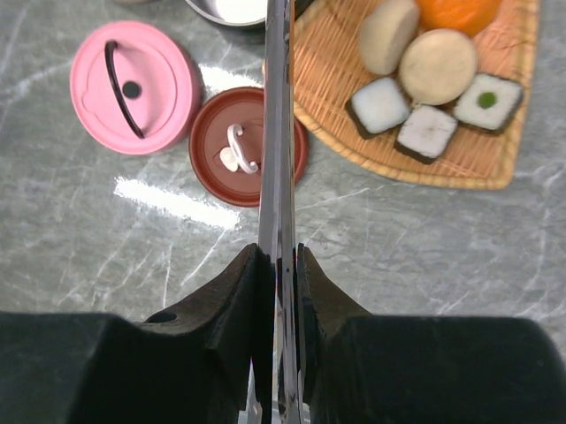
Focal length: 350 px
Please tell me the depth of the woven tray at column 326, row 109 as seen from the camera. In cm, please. 31.5 centimeters.
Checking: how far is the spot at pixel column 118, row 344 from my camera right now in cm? 3.5 centimeters.
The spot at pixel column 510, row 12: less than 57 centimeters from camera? Yep.
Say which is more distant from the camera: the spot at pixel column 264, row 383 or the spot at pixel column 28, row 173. The spot at pixel column 28, row 173.
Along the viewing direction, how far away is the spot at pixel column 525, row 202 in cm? 33.4 centimeters.
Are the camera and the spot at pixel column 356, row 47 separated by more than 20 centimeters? Yep.
